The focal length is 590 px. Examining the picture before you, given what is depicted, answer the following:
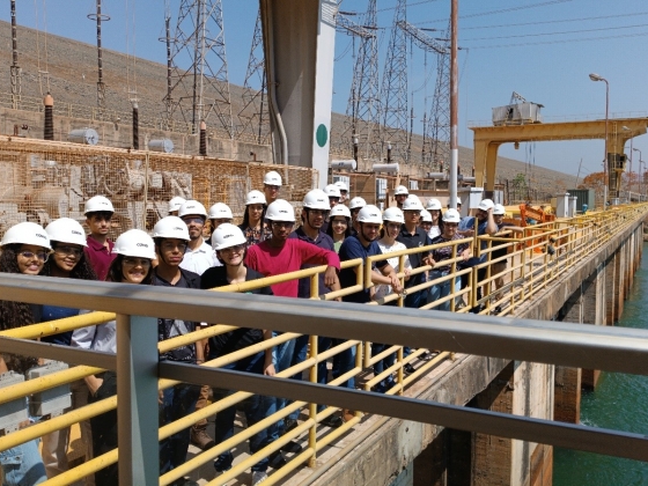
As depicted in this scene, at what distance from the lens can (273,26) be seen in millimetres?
10417

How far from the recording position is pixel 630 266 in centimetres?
2857

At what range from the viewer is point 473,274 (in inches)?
270

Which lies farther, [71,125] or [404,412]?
[71,125]

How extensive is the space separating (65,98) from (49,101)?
36820 mm

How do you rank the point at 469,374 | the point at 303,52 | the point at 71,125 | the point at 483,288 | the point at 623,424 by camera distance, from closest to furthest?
the point at 469,374 < the point at 483,288 < the point at 303,52 < the point at 623,424 < the point at 71,125

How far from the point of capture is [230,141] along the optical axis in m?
32.9

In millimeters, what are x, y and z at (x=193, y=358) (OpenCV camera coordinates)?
(-704, 623, 3204)

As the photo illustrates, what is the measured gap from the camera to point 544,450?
835cm

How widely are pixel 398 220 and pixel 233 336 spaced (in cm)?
259

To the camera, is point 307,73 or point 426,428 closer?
point 426,428

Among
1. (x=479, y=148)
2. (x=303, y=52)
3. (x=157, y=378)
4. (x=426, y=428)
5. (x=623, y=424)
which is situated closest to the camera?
(x=157, y=378)

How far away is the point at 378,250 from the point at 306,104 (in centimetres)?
630

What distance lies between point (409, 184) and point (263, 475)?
24.7 meters

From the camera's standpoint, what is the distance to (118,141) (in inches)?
1082

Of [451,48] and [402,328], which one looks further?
[451,48]

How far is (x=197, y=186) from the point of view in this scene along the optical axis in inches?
396

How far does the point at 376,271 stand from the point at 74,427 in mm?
3113

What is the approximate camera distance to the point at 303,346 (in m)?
4.08

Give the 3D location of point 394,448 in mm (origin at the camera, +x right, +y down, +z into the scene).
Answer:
(527, 1544, 4432)

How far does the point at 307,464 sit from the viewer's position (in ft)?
11.9

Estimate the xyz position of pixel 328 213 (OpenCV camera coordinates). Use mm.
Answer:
(36, -256, 5121)

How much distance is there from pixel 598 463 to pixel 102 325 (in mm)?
9423
